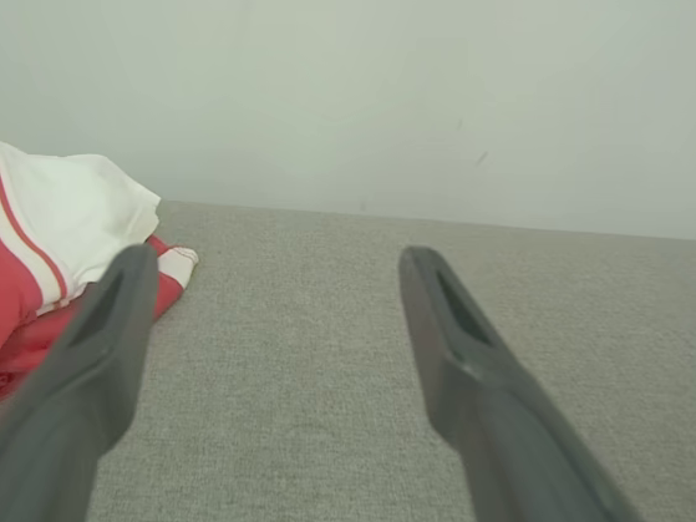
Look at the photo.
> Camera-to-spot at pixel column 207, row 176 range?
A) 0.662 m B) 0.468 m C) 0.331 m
A
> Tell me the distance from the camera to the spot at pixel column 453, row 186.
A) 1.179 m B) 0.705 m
B
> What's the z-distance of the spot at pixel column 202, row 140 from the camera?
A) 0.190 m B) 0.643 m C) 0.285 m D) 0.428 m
B
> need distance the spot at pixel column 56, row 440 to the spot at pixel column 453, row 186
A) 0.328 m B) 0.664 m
B
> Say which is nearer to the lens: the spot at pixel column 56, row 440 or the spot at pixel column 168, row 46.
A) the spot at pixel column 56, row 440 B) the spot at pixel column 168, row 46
A
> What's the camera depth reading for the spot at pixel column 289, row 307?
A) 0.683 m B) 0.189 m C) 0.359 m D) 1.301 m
C
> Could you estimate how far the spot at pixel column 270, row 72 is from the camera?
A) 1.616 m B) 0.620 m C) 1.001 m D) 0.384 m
B
